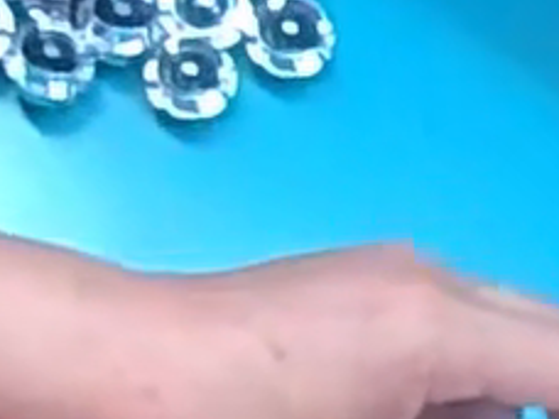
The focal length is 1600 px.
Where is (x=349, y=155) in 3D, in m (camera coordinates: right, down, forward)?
(0.021, -0.016, 0.482)

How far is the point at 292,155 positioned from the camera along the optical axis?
0.48m

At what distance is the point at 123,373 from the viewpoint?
1.164ft

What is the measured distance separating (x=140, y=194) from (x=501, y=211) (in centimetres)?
10.7

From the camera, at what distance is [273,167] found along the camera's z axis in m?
0.48

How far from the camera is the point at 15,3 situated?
0.49 m

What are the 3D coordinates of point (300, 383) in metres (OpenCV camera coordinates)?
(0.005, 0.038, 0.348)

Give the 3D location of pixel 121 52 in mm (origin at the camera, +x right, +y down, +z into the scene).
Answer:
(-46, -46, 480)

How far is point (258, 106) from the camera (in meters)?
0.48

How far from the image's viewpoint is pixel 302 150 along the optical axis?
1.579 ft

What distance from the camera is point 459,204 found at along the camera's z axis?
0.48 meters

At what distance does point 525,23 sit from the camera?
0.50 meters

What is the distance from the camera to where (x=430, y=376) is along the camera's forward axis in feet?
1.15
